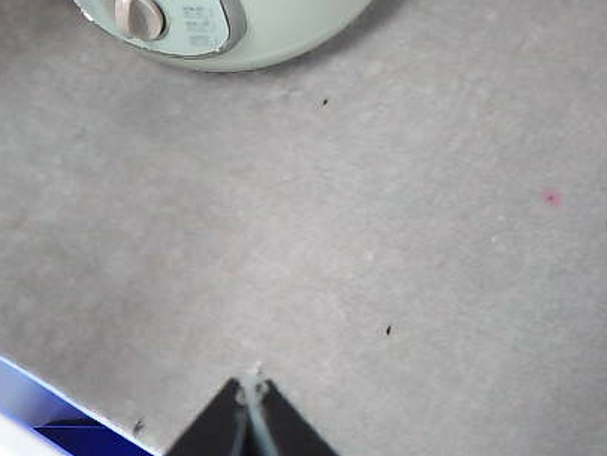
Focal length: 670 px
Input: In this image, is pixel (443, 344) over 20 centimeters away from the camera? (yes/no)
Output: Yes
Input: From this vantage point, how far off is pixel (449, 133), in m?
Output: 0.46 meters
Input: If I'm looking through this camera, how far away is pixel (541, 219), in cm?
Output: 43 centimeters
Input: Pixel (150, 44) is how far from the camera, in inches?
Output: 17 inches
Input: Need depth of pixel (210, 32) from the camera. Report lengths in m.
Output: 0.41 meters
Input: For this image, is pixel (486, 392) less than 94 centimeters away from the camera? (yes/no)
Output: Yes
